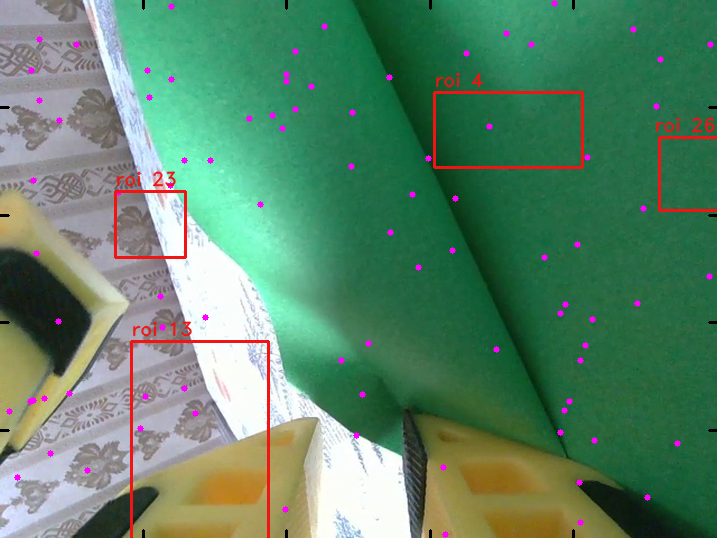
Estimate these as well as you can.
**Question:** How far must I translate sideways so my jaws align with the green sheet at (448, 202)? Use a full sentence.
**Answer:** Laterally, the green sheet at (448, 202) lies away from the gripper tips by 0.013 meters to the right.

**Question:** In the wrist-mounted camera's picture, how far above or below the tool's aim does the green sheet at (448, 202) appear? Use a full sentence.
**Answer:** Relative to where the jaws point in the wrist view, the green sheet at (448, 202) is 0.051 meters up.

